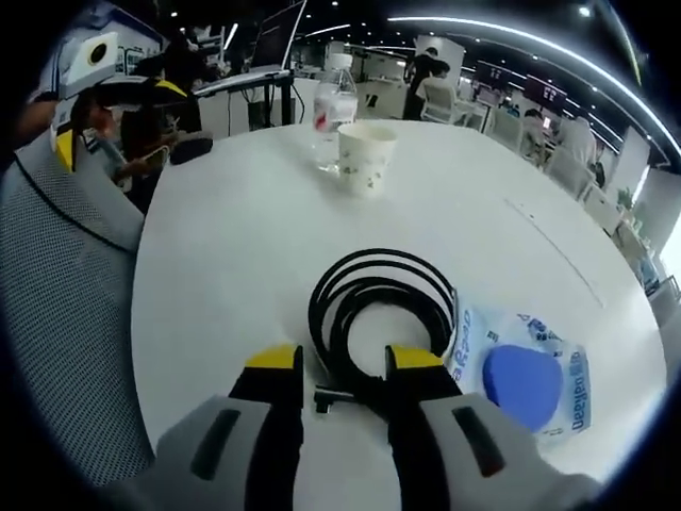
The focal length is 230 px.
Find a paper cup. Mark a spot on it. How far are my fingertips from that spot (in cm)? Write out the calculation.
Where the fingertips would meet: at (362, 342), depth: about 12.8 cm
Paper cup: at (364, 157), depth: about 23.5 cm
Ahead = object depth - fingertip depth = 23.5 - 12.8 = 10.7 cm
Right of the fingertips: about 1.1 cm
Down from the fingertips: about -16.0 cm
Total distance = sqrt(ahead^2 + right^2 + down^2) = sqrt(10.7^2 + 1.1^2 + (-16.0)^2) = 19.3 cm
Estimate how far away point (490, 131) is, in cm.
181.2
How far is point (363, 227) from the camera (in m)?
0.240
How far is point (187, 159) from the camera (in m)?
0.341
